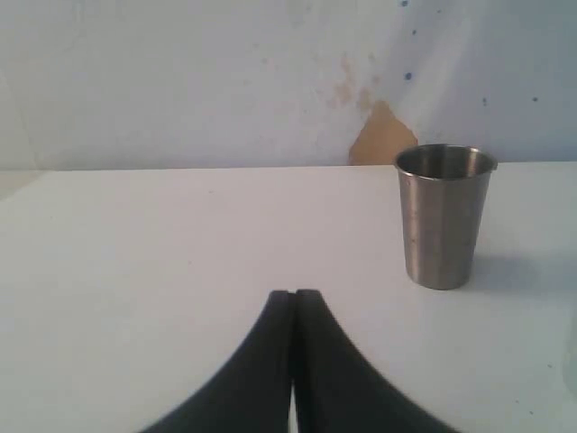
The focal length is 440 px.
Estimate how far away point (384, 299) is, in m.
0.424
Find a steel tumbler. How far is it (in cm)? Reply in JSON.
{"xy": [444, 216], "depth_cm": 38.9}
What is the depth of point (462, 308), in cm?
40.6
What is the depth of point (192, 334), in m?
0.399
